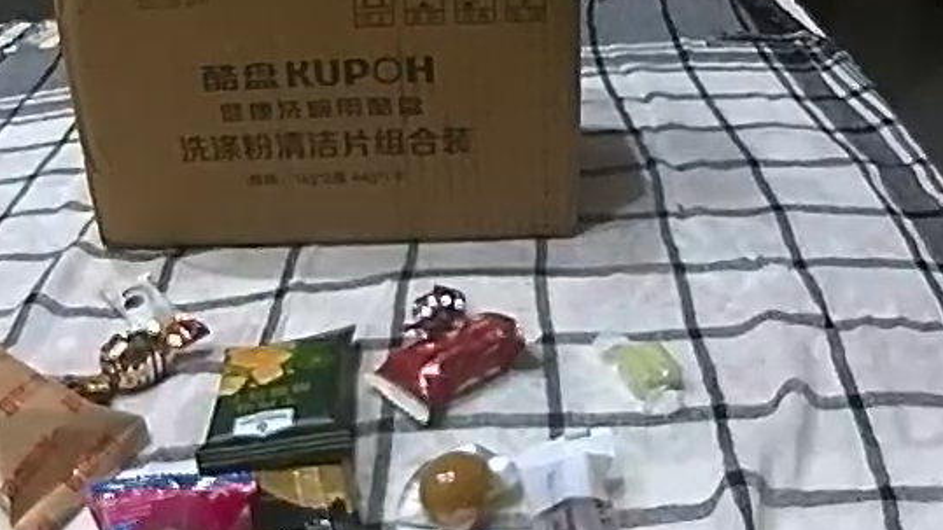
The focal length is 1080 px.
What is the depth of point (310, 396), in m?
0.36
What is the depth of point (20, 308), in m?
0.47
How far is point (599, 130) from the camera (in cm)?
62.6
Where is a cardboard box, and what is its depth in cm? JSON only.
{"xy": [321, 58], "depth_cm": 46.1}
